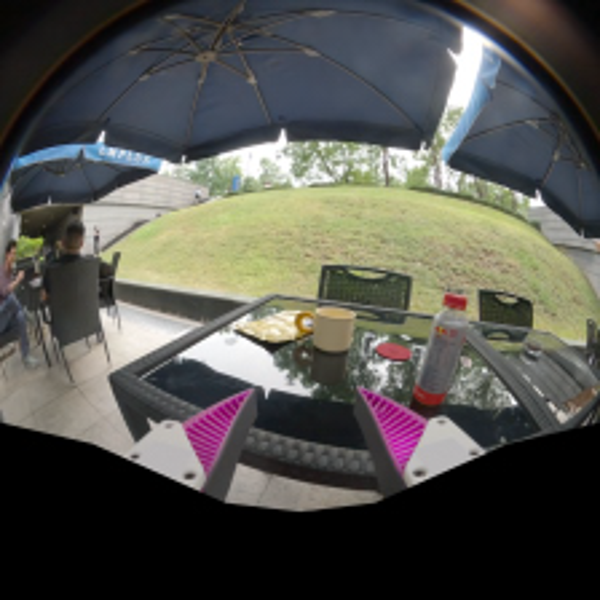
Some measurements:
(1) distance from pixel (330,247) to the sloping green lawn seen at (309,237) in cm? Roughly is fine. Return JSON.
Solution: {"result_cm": 48}
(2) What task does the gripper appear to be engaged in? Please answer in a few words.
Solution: Possibly handling items on a table
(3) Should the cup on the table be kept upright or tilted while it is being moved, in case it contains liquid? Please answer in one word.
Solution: Upright
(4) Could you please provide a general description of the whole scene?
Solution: The photograph shows an outdoor seating area with dark tables and chairs beneath large dark blue umbrellas, beside a grassy slope with trees beyond it. Several items rest on the glass-topped table in front of the gripper, and people are seated on the left.
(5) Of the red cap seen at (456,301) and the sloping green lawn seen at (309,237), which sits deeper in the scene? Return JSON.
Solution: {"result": "sloping green lawn"}
